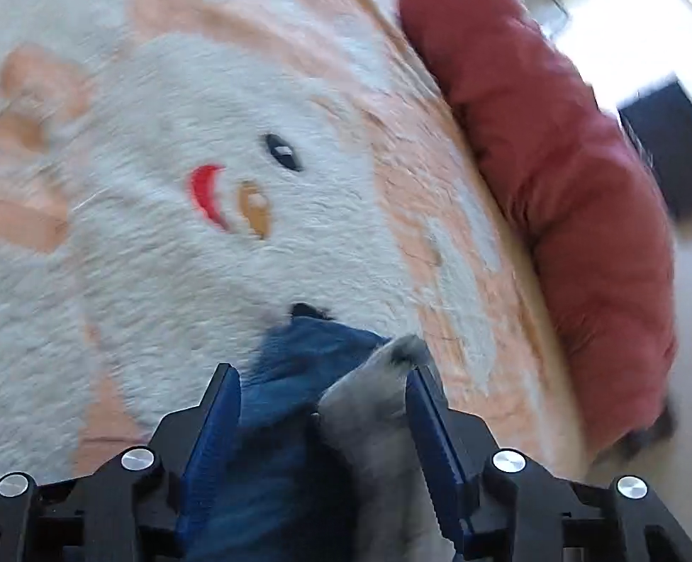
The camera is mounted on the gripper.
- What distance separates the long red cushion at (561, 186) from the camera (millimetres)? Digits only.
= 684
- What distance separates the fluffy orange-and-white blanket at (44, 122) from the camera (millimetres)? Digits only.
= 136
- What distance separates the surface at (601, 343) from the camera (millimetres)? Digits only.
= 708
